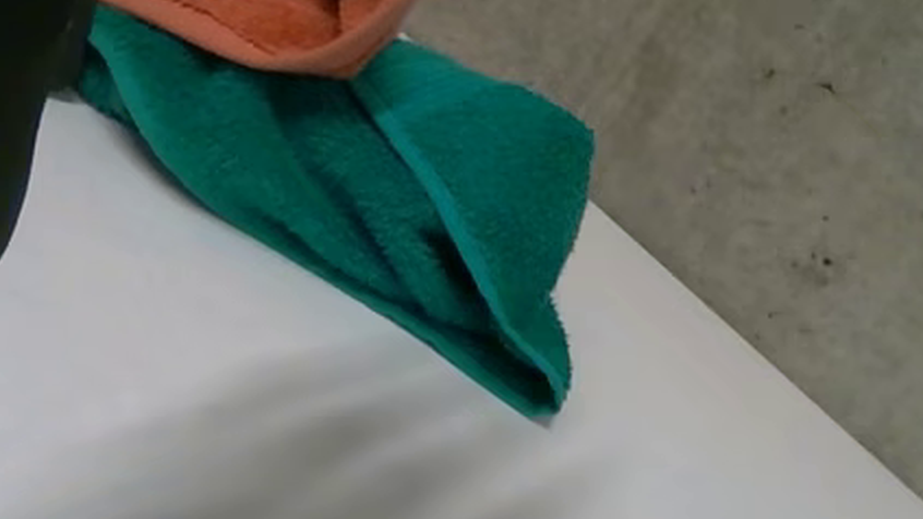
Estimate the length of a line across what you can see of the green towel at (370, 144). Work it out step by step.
Actual size ~ 9.8 cm
Edge pixels: (295, 260), (431, 51)
Apparent size = sqrt((431 - 295)**2 + (260 - 51)**2) = 249 px
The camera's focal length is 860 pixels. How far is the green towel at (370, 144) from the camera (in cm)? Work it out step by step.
Depth = focal length * actual size / apparent size = 860 * 9.8 / 249 = 33.8 cm
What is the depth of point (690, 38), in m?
0.625
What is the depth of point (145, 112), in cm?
29.8
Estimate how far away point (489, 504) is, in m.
0.268
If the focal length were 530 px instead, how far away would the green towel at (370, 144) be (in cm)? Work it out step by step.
Depth = focal length * actual size / apparent size = 530 * 9.8 / 249 = 20.9 cm
